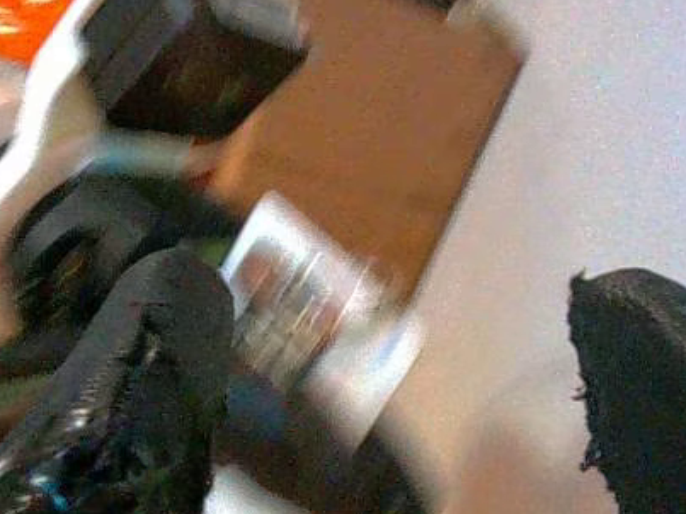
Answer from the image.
Depth comparison between the point at (68, 443) and the point at (470, 399): which is farther?
A. the point at (68, 443) B. the point at (470, 399)
B
I'd like the distance from the camera to the point at (569, 104).
A. 73.1 cm B. 45.5 cm C. 117.5 cm D. 28.3 cm
B
What's the distance to the point at (154, 290) from the camera position?
A. 8.2 cm B. 1.1 cm C. 4.2 cm D. 2.2 cm
A
How much distance lies between the point at (68, 443) and the point at (548, 171), point to point?
A. 43.5 cm B. 20.4 cm
A
Any idea how far the point at (569, 104) is from the point at (470, 399)?
A. 76.1 cm B. 40.1 cm C. 11.1 cm D. 21.1 cm
D
I need the actual distance from the point at (154, 290) to the point at (164, 269), not the on-screen one. In cm, please.
0.7 cm
Tell me if the point at (164, 269) is nearer to the camera than 5 cm.
A. Yes B. No
B
